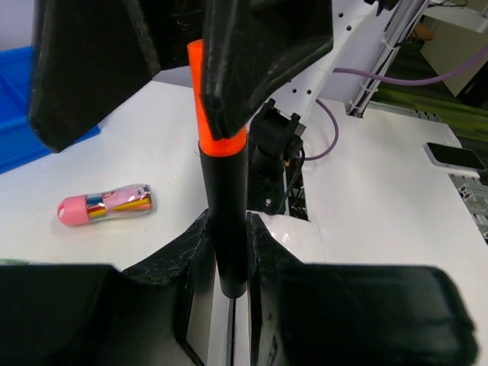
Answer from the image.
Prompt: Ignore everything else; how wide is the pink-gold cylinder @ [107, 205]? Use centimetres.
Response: 4.0 cm.

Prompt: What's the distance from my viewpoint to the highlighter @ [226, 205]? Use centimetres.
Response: 10.8 cm.

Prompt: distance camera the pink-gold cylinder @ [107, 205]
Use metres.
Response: 0.437 m.

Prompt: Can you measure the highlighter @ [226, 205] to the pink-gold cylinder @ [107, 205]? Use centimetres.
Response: 38.3 cm.

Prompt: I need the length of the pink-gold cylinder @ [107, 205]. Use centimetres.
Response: 13.3 cm.

